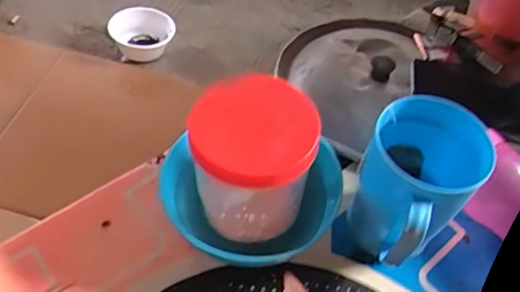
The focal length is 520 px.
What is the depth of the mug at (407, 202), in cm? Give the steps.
Edges: (468, 110), (353, 240)
Actual size ≈ 14.4 cm
Apparent size = sqrt((468 - 353)^2 + (240 - 110)^2) = 174 px
Distance = focal length * actual size / apparent size = 520 * 14.4 / 174 = 43.0 cm
